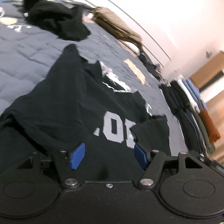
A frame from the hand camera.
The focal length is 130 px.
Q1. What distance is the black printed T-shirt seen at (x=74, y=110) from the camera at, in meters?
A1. about 0.209 m

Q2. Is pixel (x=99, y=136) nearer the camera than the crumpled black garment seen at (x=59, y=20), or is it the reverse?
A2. pixel (x=99, y=136)

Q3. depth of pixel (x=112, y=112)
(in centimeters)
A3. about 31.0 cm

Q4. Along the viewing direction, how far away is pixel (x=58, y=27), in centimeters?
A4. about 34.4 cm

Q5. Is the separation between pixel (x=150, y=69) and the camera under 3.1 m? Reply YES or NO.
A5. YES

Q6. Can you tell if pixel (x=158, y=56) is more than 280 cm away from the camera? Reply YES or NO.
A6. NO

